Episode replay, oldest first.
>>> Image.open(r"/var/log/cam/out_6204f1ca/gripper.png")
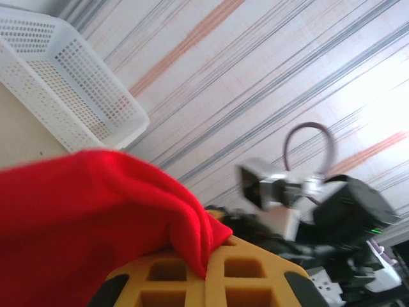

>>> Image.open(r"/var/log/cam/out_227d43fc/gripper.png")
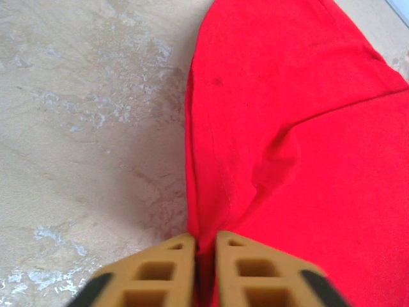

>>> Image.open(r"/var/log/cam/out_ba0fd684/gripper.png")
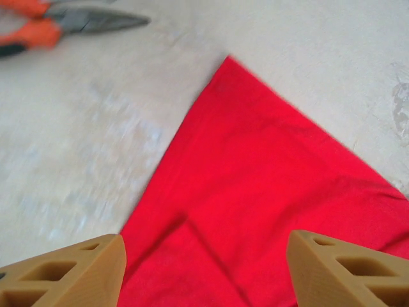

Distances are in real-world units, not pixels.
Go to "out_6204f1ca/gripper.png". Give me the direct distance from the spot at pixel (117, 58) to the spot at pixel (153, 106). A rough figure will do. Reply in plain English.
The distance of the spot at pixel (117, 58) from the spot at pixel (153, 106) is about 0.16 metres.
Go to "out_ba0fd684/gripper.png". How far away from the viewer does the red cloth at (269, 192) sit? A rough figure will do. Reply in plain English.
In camera coordinates, the red cloth at (269, 192) has a depth of 0.25 metres.
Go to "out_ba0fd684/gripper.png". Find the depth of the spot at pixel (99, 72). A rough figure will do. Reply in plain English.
The spot at pixel (99, 72) lies at roughly 0.21 metres from the camera.
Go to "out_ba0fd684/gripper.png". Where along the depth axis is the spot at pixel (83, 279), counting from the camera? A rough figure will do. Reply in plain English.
From where the picture was taken, the spot at pixel (83, 279) is about 0.06 metres away.
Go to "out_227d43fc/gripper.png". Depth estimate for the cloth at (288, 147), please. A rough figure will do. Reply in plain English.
The z-distance from the camera to the cloth at (288, 147) is 0.27 metres.
